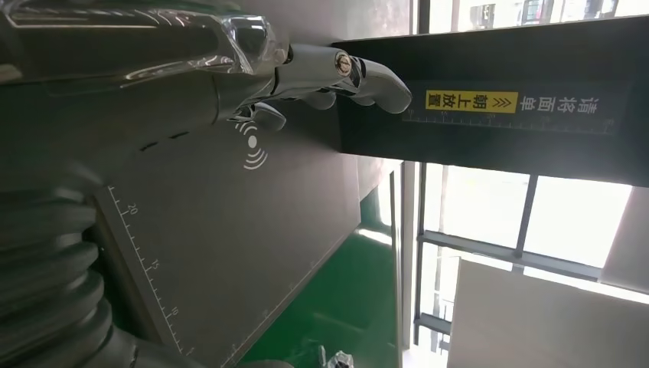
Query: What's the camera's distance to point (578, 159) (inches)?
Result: It's roughly 14.0 inches from the lens.
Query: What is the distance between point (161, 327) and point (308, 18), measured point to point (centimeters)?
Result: ~38.8 centimeters
